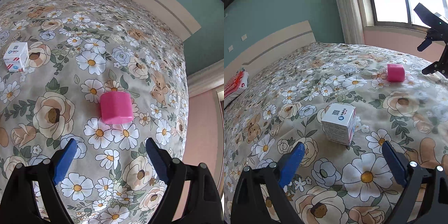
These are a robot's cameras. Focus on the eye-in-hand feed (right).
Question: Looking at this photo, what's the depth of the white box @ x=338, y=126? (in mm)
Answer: 147 mm

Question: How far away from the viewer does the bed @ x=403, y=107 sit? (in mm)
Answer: 202 mm

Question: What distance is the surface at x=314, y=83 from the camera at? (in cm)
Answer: 38.5 cm

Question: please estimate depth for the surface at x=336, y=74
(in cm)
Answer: 38.9 cm

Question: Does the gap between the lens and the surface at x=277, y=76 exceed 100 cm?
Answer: no

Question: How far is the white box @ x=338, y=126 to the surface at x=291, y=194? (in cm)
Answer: 15.2 cm

